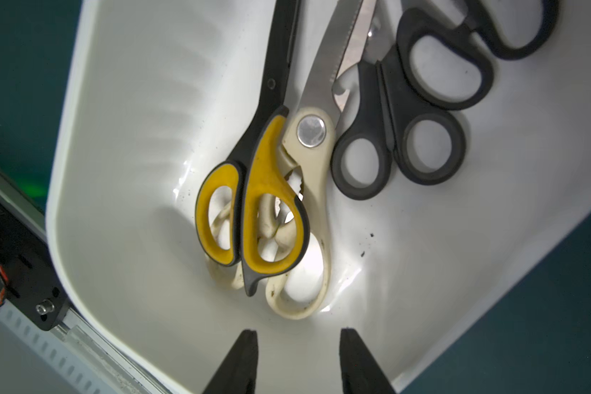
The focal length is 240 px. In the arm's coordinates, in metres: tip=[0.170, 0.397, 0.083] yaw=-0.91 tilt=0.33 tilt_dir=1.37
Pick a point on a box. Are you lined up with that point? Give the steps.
Box: at (134, 111)
Going straight down, the gripper lands at: (315, 275)
Error right in the picture ≈ -0.084 m
Error up in the picture ≈ 0.089 m
Picture right, in the arm's axes = (cos(yaw), sin(yaw)) = (cos(-0.91), sin(-0.91)) = (0.614, -0.790)
Picture up, in the arm's axes = (-sin(yaw), cos(yaw)) = (0.790, 0.614)
Move = error right × picture right + error up × picture up = -0.084 × (0.614, -0.790) + 0.089 × (0.790, 0.614) = (0.019, 0.121) m
Target = tip + move = (0.170, 0.397) + (0.019, 0.121) = (0.189, 0.518) m
Length of the move = √(0.019² + 0.121²) = 0.122 m
Lined up (within 0.02 m)? 0.122 ≥ 0.02, so no
